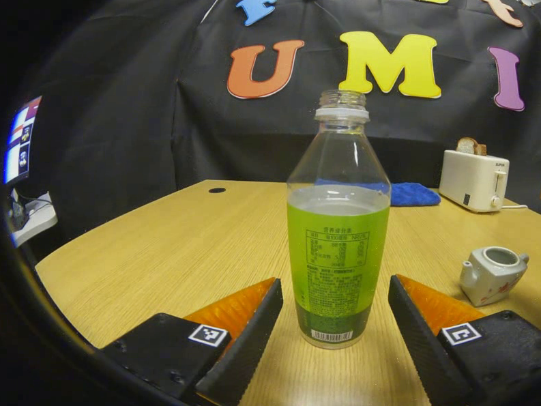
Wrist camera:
### What is the distance between the camera and the spot at pixel column 482, row 244? Answer in inches. Answer in JSON.
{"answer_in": 8.5}

### Would the spot at pixel column 435, row 140 be more than 40 inches from the camera in this shot? Answer in JSON.
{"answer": false}

### How far from the camera would you say the spot at pixel column 206, row 241 is? Answer in inches. Answer in JSON.
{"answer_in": 12.9}

### Is the spot at pixel column 338, row 256 or is the spot at pixel column 428, row 134 the farther one from the camera? Answer in JSON.
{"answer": "spot at pixel column 428, row 134"}

### What distance is the spot at pixel column 397, row 150 from the camera at? Answer in inches. Answer in JSON.
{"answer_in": 21.1}

### Let me know the depth of the spot at pixel column 427, row 160. Answer in inches. Answer in JSON.
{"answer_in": 20.2}

